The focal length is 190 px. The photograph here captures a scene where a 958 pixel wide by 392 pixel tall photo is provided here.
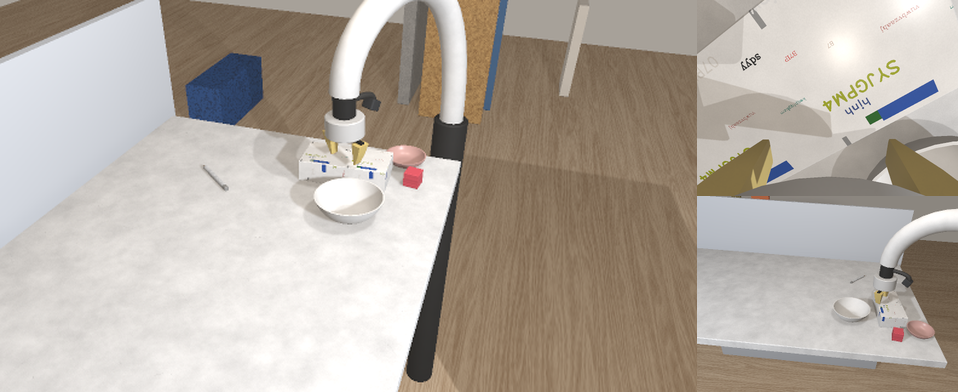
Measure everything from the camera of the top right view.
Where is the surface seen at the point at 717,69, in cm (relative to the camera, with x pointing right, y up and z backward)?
(-6.0, 1.5, -10.5)

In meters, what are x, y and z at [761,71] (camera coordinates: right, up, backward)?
(-0.036, 0.014, -0.106)

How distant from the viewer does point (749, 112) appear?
0.380 ft

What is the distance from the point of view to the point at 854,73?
0.354 feet

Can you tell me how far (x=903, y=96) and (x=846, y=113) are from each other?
0.035 m

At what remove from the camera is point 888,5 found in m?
0.096

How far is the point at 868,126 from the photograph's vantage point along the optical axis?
0.398 feet

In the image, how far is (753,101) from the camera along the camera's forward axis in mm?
113

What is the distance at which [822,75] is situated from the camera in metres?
0.108

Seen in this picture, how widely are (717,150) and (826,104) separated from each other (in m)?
0.079

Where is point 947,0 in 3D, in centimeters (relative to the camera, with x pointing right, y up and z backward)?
(5.7, 4.6, -9.5)

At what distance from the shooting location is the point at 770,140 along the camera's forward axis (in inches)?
4.87

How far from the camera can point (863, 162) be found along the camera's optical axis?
7.65 inches

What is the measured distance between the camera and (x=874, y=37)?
0.101 meters
